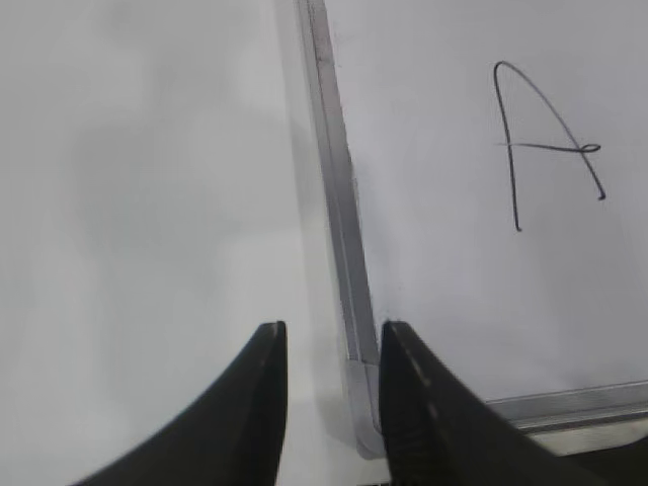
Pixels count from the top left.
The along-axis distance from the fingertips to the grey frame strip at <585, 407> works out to 0.12 m.
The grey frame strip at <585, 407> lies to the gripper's right.
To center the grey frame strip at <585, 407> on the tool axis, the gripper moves 0.14 m right and 0.12 m down.
